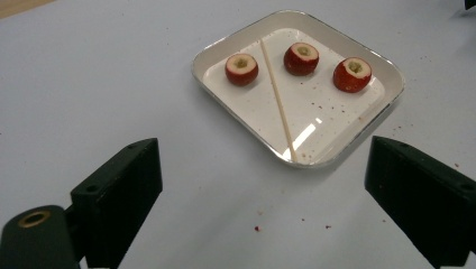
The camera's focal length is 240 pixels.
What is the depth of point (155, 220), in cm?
16.1
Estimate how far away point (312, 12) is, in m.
0.298
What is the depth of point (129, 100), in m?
0.215
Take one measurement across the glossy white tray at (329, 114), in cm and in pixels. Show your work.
Physical size ≈ 15.0 cm
Edge pixels: (247, 27), (359, 134)
Apparent size = √((359 - 247)² + (134 - 27)²) = 155 px
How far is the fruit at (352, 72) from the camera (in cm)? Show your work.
Physical size ≈ 3.2 cm
Edge pixels: (352, 57), (352, 92)
Apparent size = 92 - 57 = 35 px
Depth = focal length · physical size / apparent size = 240 · 3.2 / 35 = 21.9 cm
